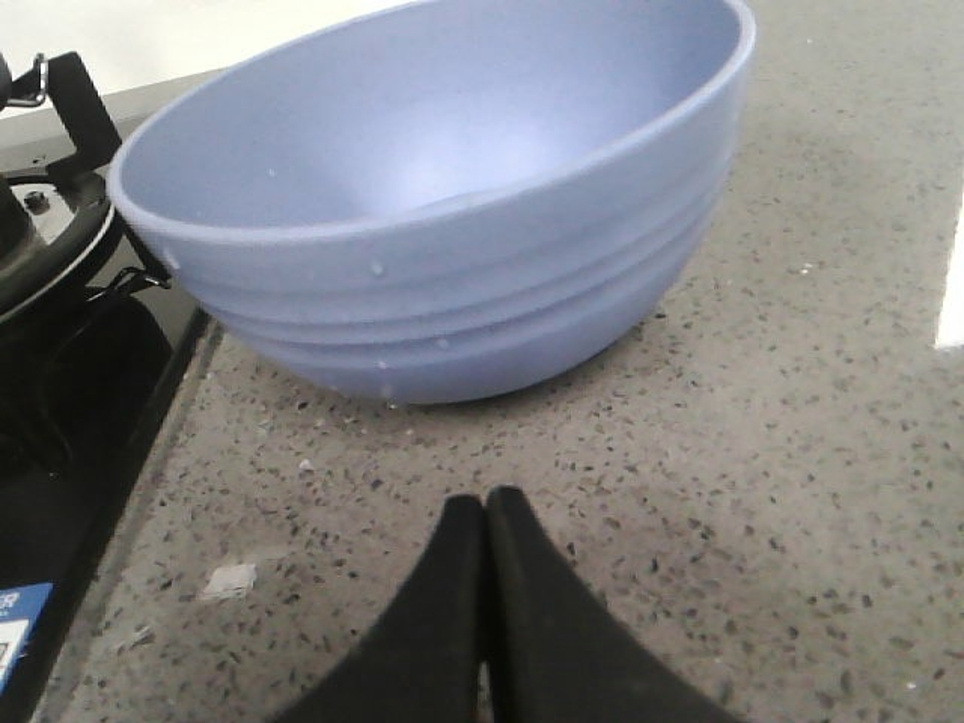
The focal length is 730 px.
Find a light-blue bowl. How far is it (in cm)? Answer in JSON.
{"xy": [476, 119], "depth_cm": 25.9}
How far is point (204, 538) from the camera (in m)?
0.174
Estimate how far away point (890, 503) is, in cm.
14.5
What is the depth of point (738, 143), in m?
0.275
